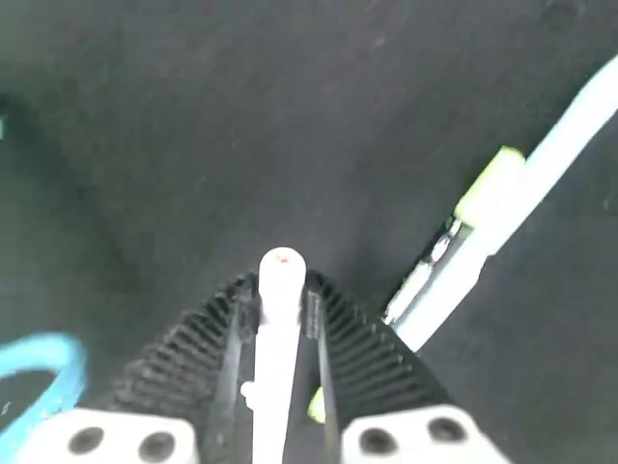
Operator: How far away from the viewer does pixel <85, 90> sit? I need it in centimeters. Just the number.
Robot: 14.7
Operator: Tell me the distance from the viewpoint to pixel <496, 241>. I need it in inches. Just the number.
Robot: 6.1
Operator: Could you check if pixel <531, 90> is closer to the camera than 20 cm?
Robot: Yes
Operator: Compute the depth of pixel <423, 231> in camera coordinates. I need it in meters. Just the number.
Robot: 0.162
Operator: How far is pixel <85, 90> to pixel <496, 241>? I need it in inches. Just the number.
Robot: 5.9
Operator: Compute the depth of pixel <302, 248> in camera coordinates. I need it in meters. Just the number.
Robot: 0.170
